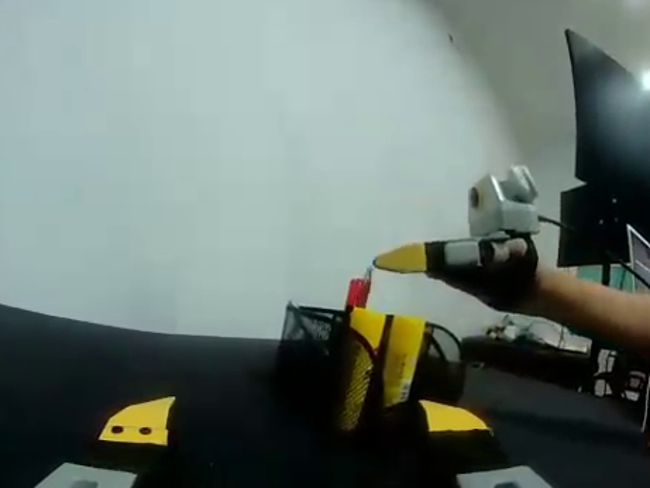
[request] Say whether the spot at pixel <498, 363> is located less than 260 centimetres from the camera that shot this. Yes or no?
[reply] Yes.
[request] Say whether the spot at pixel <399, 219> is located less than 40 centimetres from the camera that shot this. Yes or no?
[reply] No.
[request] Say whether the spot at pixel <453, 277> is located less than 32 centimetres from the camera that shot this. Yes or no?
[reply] Yes.
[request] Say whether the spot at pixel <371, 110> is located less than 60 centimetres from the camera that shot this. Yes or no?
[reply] No.
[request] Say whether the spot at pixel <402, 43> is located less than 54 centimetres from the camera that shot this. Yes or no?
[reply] No.
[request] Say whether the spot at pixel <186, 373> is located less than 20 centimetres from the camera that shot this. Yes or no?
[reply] No.
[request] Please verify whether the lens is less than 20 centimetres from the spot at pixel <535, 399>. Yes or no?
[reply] No.
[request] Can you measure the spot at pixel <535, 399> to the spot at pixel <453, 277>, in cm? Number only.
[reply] 33
